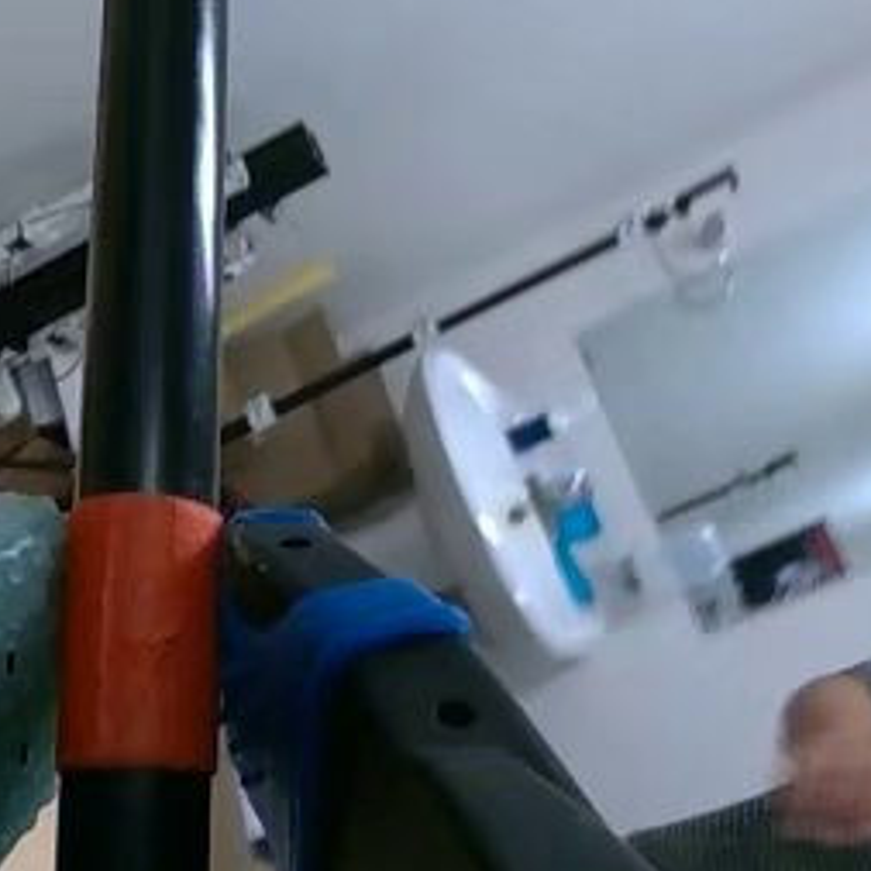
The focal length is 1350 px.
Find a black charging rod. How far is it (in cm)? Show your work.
Location: (160, 142)
Endpoints: (66, 520), (218, 525)
Span in the image = √((218 − 66)² + (525 − 520)²) = 152 px
Physical span ≈ 1.3 cm
Distance from the camera = focal length × physical span ÷ span in the image = 1350 × 1.3 ÷ 152 = 11.5 cm
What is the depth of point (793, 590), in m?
2.298
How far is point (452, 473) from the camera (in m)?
2.189
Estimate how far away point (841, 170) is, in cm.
231.4
